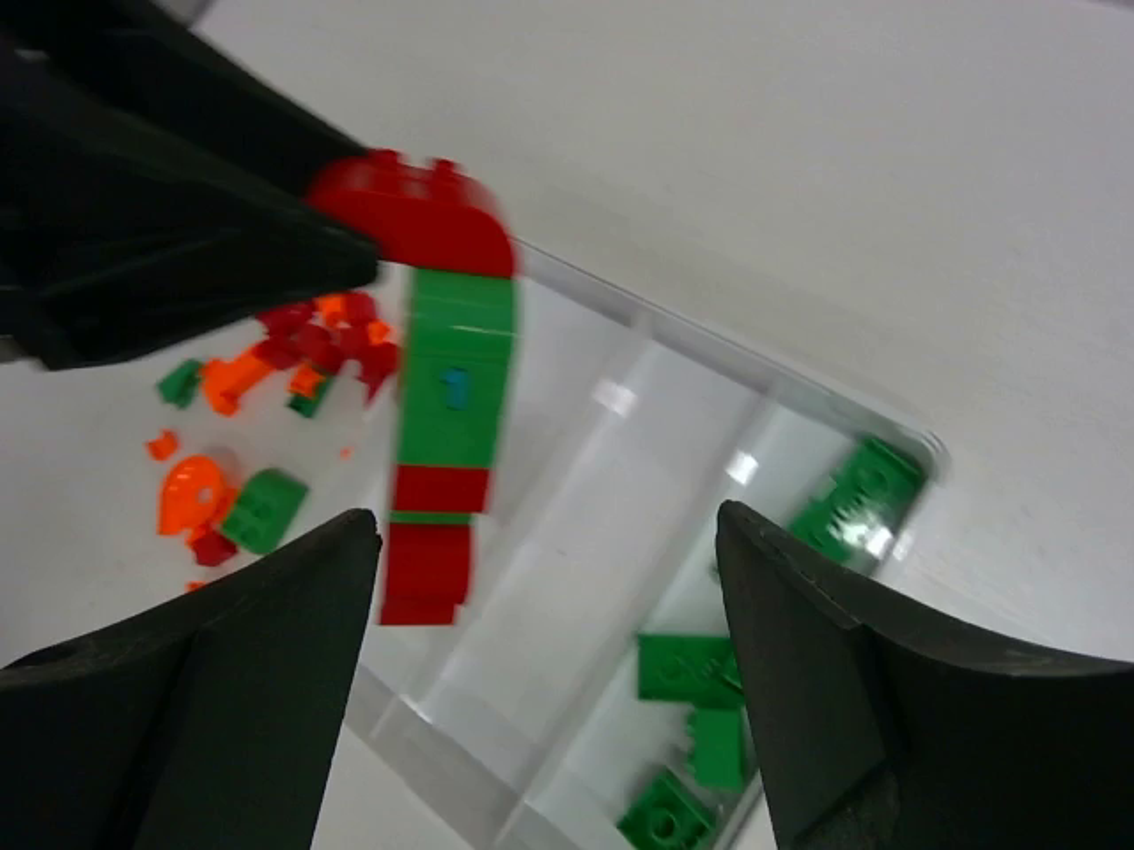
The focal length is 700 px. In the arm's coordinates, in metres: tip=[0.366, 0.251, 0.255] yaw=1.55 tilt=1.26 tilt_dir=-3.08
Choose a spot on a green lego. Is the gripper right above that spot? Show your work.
Green lego: pixel (261, 514)
Where the gripper would land: (673, 623)
Gap right in the image ≈ -0.243 m
Gap up in the image ≈ 0.070 m
Image right, in the arm's axes = (cos(yaw), sin(yaw)) = (cos(1.55), sin(1.55)) = (0.021, 1.000)
Image up, in the arm's axes = (-sin(yaw), cos(yaw)) = (-1.000, 0.021)
Move = gap right × image right + gap up × image up = -0.243 × (0.021, 1.000) + 0.070 × (-1.000, 0.021) = (-0.075, -0.242) m
Goal = tip + move = (0.366, 0.251) + (-0.075, -0.242) = (0.291, 0.009) m
Distance to move = √((-0.075)² + (-0.242)²) = 0.253 m
Lined up (within 0.02 m)? 0.253 ≥ 0.02, so no
